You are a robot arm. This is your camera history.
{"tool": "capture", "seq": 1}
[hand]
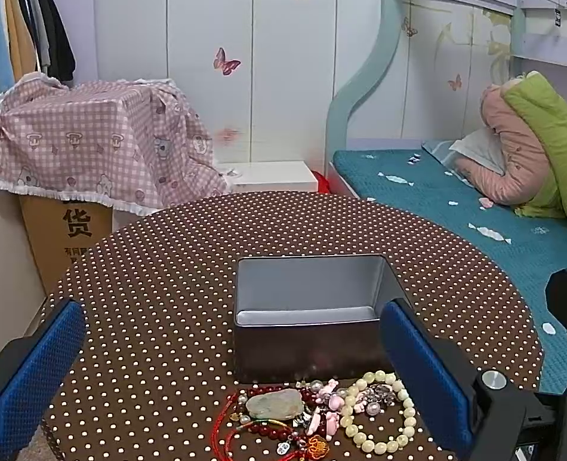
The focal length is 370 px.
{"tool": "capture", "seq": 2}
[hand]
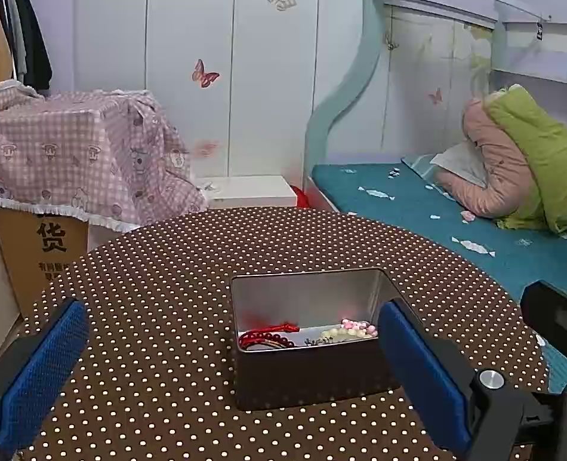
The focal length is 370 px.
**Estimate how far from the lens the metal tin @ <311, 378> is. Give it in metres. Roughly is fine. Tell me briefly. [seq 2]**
Roughly 0.26m.

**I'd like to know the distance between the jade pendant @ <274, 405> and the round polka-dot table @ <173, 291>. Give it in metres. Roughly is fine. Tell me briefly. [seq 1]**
Estimated: 0.19m.

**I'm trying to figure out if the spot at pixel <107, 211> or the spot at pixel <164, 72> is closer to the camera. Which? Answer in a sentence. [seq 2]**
The nearer one is the spot at pixel <107, 211>.

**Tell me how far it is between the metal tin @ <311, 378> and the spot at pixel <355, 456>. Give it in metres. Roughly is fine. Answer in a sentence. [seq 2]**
That's roughly 0.07m.

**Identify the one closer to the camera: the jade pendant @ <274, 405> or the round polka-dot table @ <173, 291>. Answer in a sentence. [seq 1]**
Pretty sure it's the jade pendant.

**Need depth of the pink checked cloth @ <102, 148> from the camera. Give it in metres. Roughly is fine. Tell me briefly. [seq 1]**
0.95m.

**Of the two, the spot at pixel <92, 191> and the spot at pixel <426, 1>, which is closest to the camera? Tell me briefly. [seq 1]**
The spot at pixel <92, 191>, it seems.

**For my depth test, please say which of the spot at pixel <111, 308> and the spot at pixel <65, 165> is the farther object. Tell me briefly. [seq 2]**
the spot at pixel <65, 165>

